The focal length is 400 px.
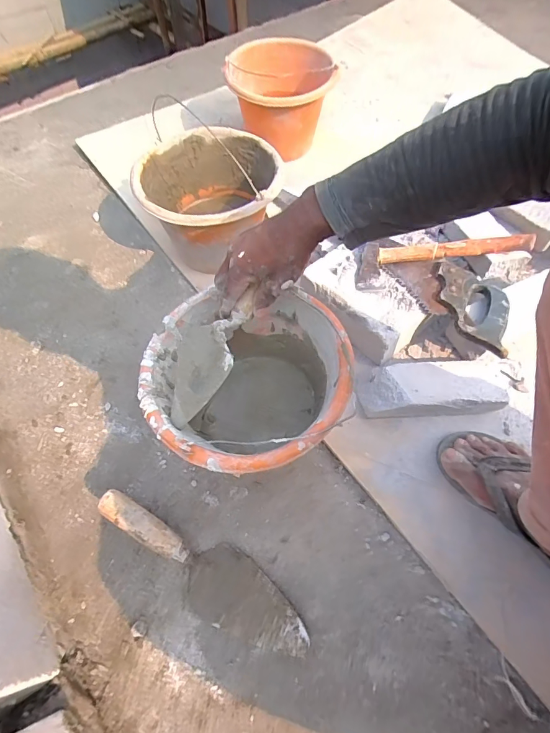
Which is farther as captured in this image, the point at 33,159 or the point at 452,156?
the point at 33,159

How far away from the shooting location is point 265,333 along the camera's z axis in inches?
23.52

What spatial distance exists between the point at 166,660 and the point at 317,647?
18.1 centimetres

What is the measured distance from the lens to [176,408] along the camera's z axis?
46.6 centimetres

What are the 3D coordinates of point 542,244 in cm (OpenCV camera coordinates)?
(49.9, -22.9, 74.5)

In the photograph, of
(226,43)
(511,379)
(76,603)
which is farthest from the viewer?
(226,43)

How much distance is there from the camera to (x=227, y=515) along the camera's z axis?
55.6cm

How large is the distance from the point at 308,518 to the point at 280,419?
0.142 metres

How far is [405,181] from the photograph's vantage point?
13.64 inches

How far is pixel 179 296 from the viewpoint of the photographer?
77.2cm

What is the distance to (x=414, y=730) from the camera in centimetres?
44.0

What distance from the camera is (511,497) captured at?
1.646 ft

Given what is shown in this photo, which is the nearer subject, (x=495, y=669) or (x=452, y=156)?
(x=452, y=156)

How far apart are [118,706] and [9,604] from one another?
169 mm

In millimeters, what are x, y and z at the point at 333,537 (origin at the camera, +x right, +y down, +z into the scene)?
(78, 229, 533)

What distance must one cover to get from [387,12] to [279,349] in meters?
1.472

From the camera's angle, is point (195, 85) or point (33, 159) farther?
point (195, 85)

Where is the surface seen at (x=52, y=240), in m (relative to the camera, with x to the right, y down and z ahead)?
(-0.490, -0.277, 0.879)

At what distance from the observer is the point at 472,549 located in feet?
1.697

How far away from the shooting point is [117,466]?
601 mm

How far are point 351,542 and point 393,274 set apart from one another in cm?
42.7

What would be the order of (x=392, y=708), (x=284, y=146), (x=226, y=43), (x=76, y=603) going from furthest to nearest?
(x=226, y=43) > (x=284, y=146) > (x=76, y=603) > (x=392, y=708)

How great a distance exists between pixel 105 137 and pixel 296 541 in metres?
1.081
